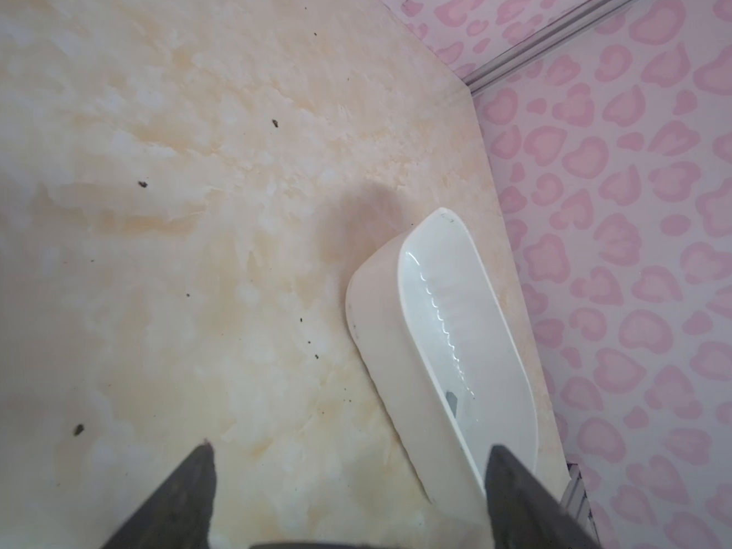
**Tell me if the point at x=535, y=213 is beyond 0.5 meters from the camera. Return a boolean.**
True

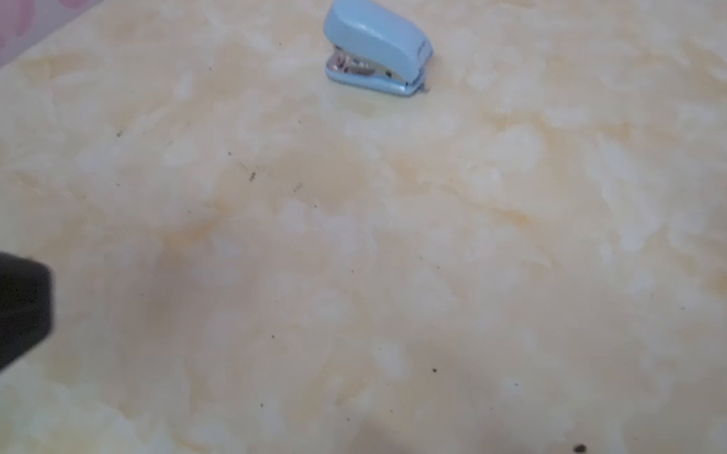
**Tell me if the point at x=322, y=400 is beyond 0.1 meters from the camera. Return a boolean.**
True

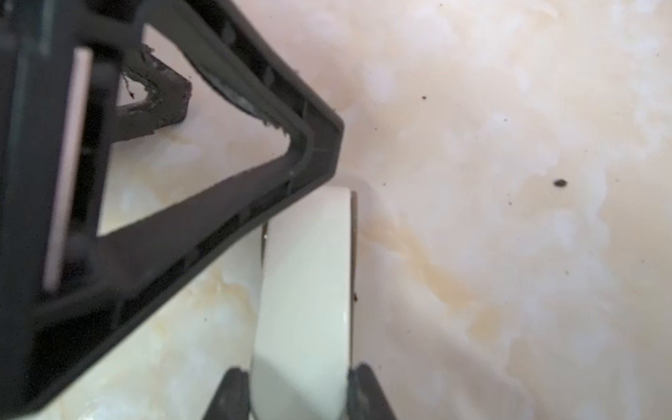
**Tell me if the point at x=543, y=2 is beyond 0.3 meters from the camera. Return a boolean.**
False

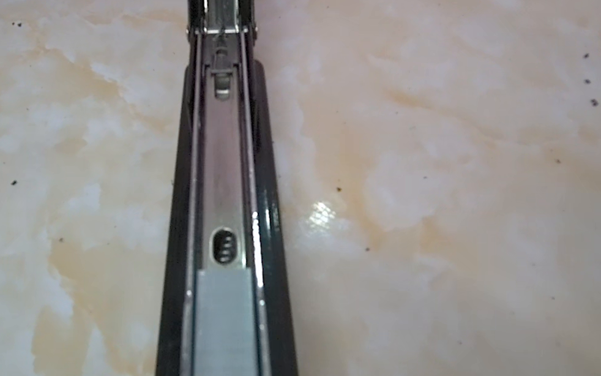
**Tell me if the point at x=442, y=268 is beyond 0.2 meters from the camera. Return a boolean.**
False

